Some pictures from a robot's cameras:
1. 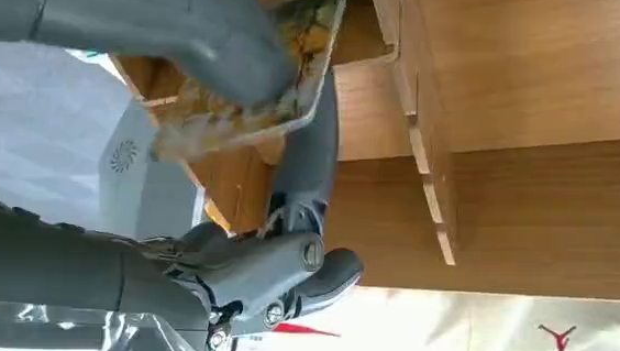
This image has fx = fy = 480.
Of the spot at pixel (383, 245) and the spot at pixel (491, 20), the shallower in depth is the spot at pixel (491, 20).
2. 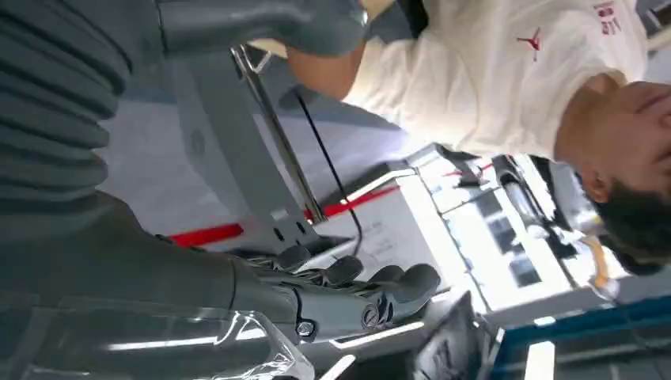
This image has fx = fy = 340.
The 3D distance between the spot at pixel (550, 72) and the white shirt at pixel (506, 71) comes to six centimetres.
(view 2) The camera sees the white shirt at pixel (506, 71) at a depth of fifty-five centimetres.
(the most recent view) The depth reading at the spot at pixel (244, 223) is one hundred eight centimetres.
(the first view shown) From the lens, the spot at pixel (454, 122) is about twenty-one centimetres away.
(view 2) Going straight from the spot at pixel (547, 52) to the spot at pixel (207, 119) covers ninety-five centimetres.
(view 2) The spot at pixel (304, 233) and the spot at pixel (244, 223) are nineteen centimetres apart.
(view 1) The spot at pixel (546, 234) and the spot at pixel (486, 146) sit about four centimetres from each other.
